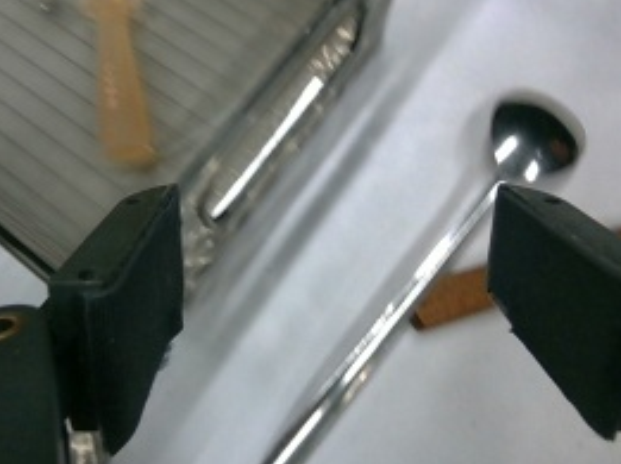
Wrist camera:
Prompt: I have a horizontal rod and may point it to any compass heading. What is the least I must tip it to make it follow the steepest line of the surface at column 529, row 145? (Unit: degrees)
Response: 21

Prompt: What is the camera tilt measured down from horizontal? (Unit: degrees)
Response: 75

